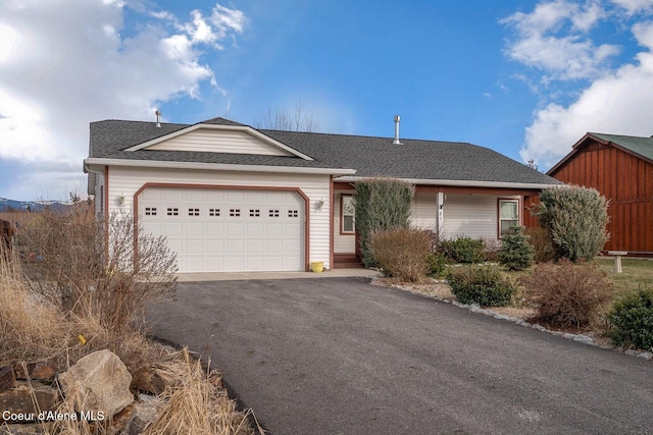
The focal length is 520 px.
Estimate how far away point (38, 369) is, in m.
4.473
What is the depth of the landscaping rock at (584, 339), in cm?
706.2
